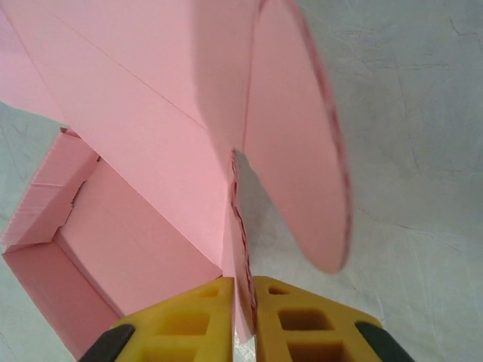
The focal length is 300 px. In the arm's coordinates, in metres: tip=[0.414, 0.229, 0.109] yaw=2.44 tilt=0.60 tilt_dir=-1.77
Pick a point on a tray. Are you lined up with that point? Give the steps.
Tray: pixel (128, 256)
Spot straight below the gripper: (290, 247)
Error right in the picture ≈ -0.125 m
Error up in the picture ≈ -0.013 m
Picture right, in the arm's axes = (cos(yaw), sin(yaw)) = (cos(2.44), sin(2.44)) = (-0.764, 0.645)
Picture up, in the arm's axes = (-sin(yaw), cos(yaw)) = (-0.645, -0.764)
Move = error right · picture right + error up · picture up = -0.125 · (-0.764, 0.645) + (-0.013) · (-0.645, -0.764) = (0.104, -0.071) m
New position = tip + move = (0.414, 0.229) + (0.104, -0.071) = (0.518, 0.158) m
Length of the move = √(0.104² + (-0.071)²) = 0.126 m
Lined up (within 0.02 m)? 0.126 ≥ 0.02, so no
